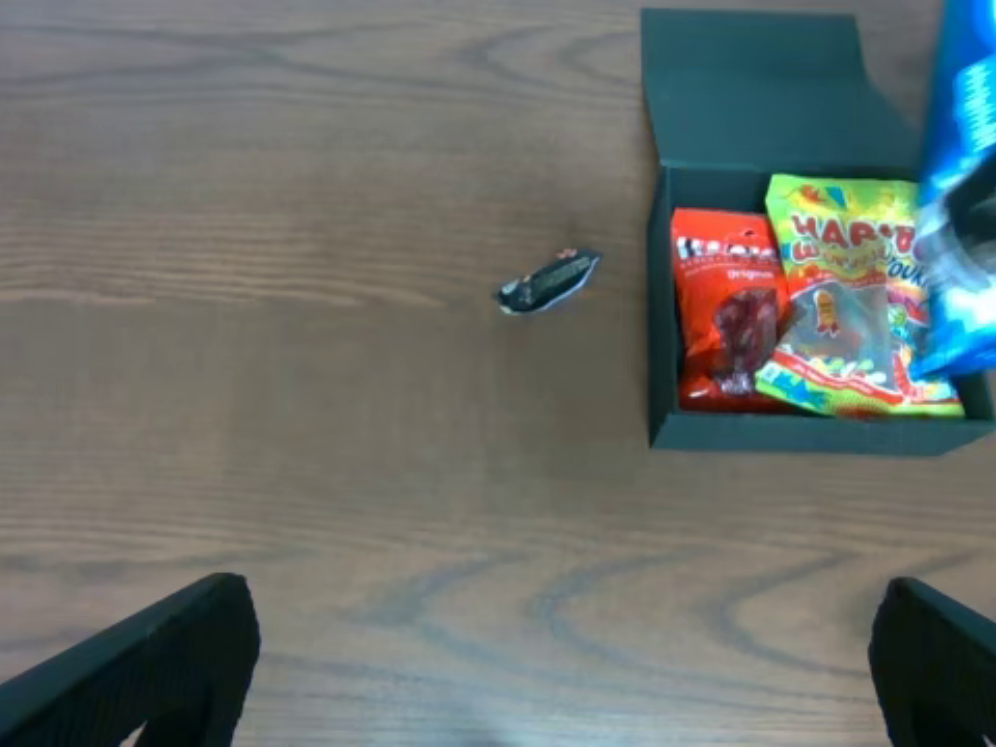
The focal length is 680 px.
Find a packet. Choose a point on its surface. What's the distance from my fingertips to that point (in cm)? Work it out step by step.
Where the fingertips would meet: at (552, 612), depth: about 9.5 cm
Packet: at (841, 218), depth: about 43.6 cm
Ahead = object depth - fingertip depth = 43.6 - 9.5 = 34.1 cm
Right of the fingertips: about 18.4 cm
Down from the fingertips: about -13.4 cm
Distance = sqrt(ahead^2 + right^2 + down^2) = sqrt(34.1^2 + 18.4^2 + (-13.4)^2) = 41.0 cm
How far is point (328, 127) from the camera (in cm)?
56.5
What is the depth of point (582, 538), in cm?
44.8
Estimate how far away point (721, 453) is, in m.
0.470
